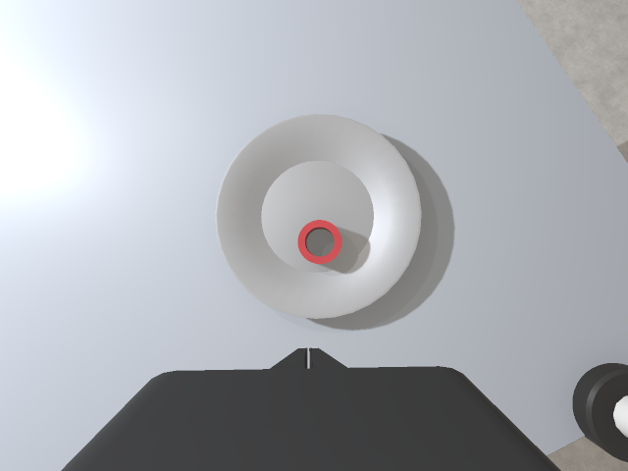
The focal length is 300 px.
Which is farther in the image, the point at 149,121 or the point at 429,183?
the point at 149,121

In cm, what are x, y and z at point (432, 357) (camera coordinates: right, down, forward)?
(12.9, 13.4, 33.0)

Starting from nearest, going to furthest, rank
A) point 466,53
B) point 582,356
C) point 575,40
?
point 582,356, point 466,53, point 575,40

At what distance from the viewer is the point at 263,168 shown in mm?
349

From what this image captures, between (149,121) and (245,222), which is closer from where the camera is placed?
(245,222)

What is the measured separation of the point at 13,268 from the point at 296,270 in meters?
0.349

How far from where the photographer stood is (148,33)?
384mm

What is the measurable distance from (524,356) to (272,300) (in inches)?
10.93

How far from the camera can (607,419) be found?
0.972ft

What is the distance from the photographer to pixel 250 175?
0.347m

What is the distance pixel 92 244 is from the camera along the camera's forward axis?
1.199 feet

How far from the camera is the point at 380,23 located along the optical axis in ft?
1.199

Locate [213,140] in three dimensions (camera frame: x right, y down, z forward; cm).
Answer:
(-12.2, -11.5, 36.7)

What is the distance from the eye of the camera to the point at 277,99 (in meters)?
0.366

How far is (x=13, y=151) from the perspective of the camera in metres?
0.382

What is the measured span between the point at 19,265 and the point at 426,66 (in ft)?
1.796

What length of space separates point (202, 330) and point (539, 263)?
1.260ft
